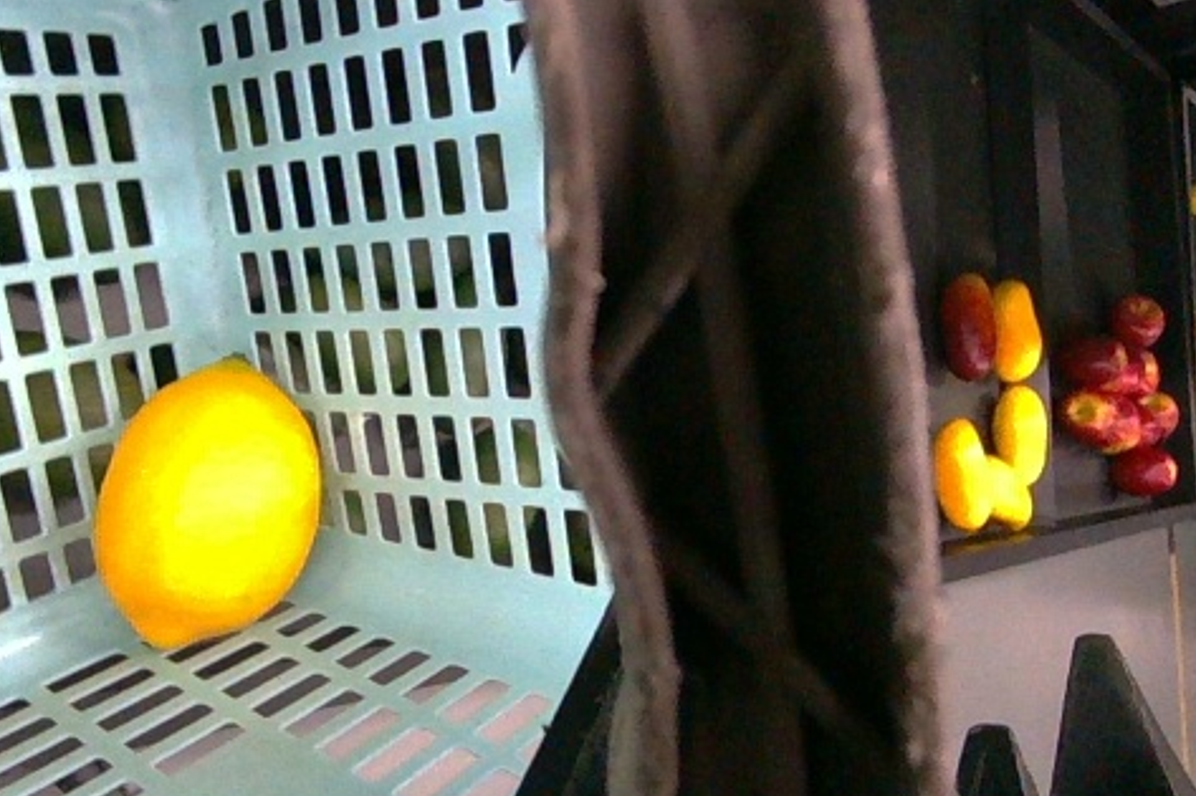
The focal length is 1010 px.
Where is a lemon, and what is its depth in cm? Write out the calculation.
Position in the image: (216, 483)
Endpoints: (108, 585), (307, 426)
Apparent size = sqrt((307 - 108)**2 + (585 - 426)**2) = 255 px
True size ~ 7.2 cm
Depth = focal length * true size / apparent size = 1010 * 7.2 / 255 = 28.5 cm
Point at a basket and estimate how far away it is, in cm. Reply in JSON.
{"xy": [165, 92], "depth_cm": 31.6}
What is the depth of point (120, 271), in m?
0.308
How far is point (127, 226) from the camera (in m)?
0.310
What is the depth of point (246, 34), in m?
0.308
